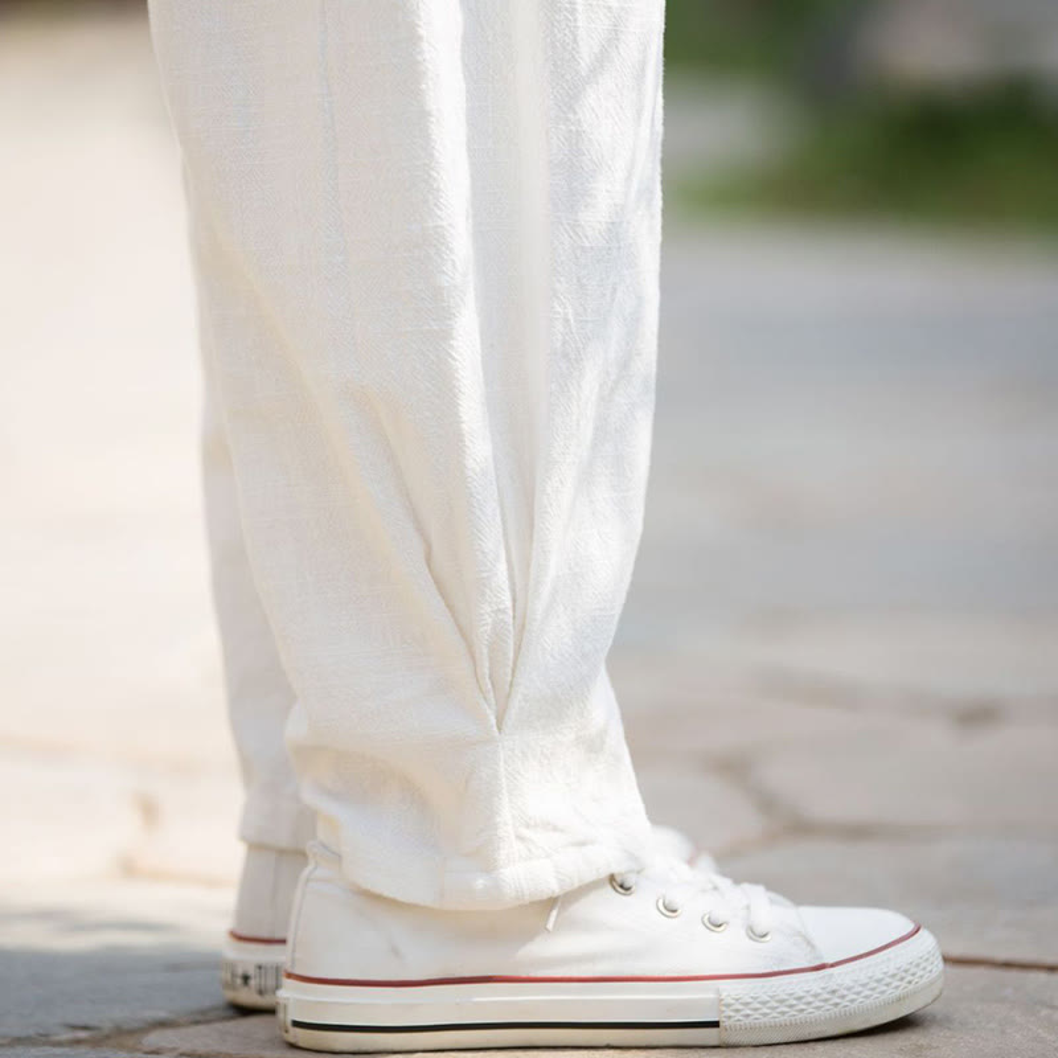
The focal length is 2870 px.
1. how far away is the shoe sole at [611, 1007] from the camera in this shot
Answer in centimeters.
116.7cm
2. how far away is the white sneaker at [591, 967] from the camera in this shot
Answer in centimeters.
116.6cm
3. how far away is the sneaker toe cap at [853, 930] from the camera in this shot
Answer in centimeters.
119.8cm
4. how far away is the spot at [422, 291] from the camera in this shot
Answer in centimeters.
110.6cm
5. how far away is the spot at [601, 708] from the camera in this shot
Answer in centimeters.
116.7cm
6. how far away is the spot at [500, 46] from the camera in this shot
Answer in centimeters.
112.4cm
